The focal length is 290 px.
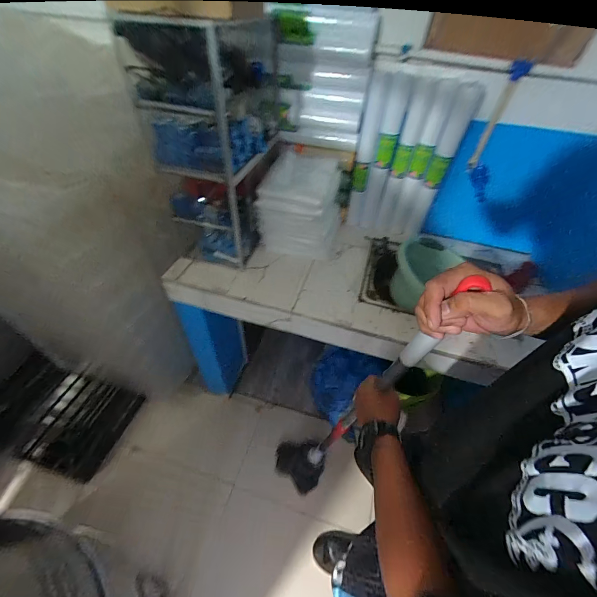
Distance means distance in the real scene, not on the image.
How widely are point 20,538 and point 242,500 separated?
2.295ft

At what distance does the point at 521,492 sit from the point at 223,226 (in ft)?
2.720

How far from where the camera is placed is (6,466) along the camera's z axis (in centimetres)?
113.7

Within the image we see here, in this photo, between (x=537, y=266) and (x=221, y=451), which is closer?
(x=537, y=266)

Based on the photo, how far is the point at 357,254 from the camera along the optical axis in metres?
1.012

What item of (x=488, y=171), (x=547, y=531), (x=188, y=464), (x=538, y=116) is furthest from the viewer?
(x=188, y=464)

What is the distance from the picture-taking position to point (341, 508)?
1141 mm

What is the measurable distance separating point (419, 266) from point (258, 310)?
23.09 inches

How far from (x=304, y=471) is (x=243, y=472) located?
0.265 metres

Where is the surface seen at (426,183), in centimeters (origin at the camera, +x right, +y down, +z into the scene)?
(42.1, -37.9, 93.8)

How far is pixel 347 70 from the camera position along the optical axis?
0.729 meters

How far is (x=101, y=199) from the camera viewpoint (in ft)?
2.567

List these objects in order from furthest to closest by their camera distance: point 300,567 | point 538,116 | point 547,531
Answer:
point 300,567, point 538,116, point 547,531

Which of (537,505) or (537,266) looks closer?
(537,505)

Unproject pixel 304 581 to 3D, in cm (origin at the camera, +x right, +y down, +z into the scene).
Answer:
(2.0, 98.0, 98.9)

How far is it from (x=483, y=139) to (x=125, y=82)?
92.7 centimetres

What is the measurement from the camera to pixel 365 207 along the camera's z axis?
40.65 inches

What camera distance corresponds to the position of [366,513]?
3.707ft

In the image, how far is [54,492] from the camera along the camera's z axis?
3.520ft

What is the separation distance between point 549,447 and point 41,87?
104.5cm

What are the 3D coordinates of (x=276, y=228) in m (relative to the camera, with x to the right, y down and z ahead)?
(-0.071, -0.226, 0.920)

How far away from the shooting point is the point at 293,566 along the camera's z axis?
1.068 m
